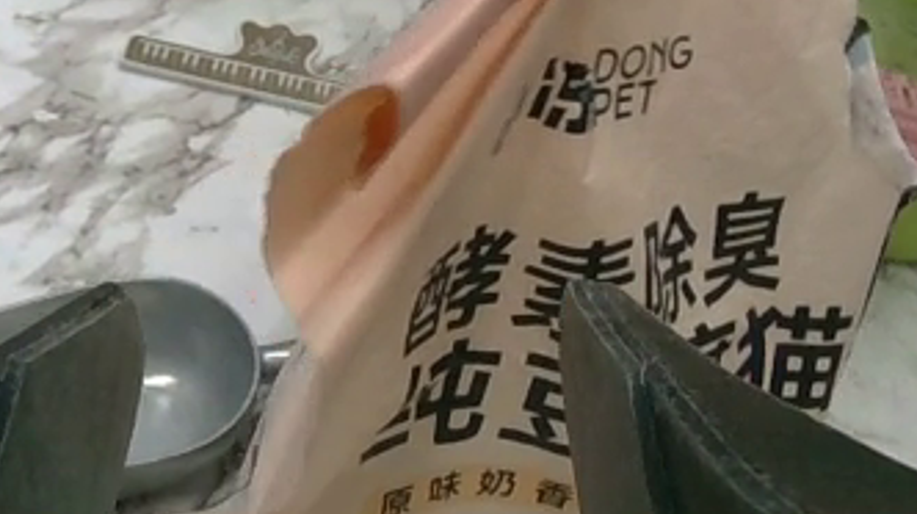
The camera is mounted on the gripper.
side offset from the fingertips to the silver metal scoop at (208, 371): left 0.06 meters
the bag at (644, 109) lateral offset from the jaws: right 0.05 meters
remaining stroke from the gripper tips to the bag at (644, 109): 0.05 meters
